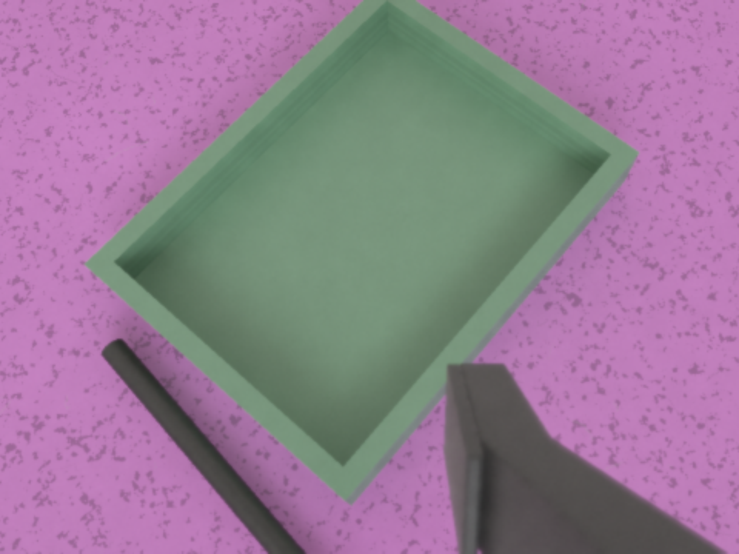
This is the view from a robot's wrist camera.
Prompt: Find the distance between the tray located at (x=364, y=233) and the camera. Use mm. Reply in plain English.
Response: The estimated depth of the tray located at (x=364, y=233) from the camera is 216 millimetres.

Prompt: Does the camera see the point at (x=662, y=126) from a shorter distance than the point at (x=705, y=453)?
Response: No

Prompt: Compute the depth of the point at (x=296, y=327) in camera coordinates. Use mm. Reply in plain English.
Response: By my estimate, the point at (x=296, y=327) is 208 millimetres from the camera.

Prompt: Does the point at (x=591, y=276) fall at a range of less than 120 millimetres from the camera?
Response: No

